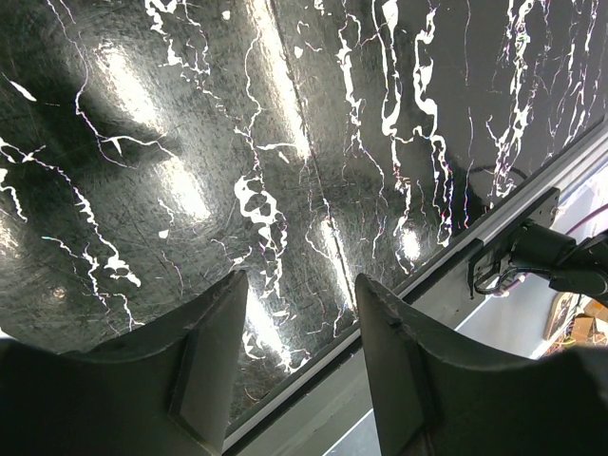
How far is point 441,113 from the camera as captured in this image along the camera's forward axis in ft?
1.062

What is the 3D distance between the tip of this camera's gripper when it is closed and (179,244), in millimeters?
111

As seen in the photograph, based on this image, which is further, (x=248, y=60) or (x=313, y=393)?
(x=313, y=393)

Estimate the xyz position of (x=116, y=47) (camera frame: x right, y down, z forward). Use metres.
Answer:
(-0.088, -0.086, 0.171)

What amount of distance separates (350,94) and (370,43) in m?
0.036

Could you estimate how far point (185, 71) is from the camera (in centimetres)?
19.2

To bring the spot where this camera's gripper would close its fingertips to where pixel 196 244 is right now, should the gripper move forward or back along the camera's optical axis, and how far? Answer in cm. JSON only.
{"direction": "forward", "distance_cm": 8.6}

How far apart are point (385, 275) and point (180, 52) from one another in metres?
0.271

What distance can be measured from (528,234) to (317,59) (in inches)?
15.66

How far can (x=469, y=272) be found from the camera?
472 mm

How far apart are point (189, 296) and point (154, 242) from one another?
0.049 m

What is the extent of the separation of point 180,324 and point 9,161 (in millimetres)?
140

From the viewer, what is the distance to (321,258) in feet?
1.012

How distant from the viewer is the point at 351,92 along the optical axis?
0.259 metres

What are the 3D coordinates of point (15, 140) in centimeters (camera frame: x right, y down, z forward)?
(-12.9, -4.1, 16.3)

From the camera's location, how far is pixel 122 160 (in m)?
0.191

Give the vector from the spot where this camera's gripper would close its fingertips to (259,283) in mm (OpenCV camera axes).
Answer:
(-33, 20, 131)

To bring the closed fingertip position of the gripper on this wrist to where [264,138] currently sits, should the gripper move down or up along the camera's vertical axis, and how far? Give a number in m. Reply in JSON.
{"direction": "up", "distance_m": 0.078}

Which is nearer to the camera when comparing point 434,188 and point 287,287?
point 287,287

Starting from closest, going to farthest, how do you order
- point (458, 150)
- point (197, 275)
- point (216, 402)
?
1. point (216, 402)
2. point (197, 275)
3. point (458, 150)

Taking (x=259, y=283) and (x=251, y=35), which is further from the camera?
(x=259, y=283)

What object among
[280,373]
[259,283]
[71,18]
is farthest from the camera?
[280,373]

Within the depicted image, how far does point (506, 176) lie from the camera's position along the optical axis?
1.443 ft

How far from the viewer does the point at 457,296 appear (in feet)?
1.575

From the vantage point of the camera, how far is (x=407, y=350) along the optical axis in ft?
0.249

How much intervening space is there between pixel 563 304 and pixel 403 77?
2.430 ft

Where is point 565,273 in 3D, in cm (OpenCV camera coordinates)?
(31.1, 5.0, 43.7)
